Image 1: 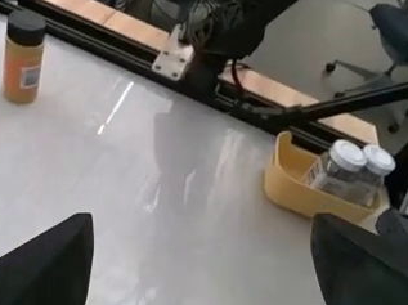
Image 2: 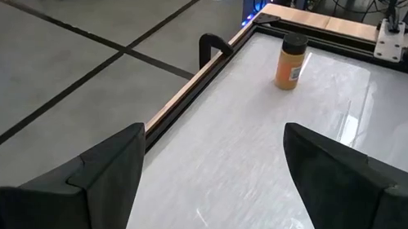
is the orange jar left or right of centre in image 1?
left
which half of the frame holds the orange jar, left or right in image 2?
right
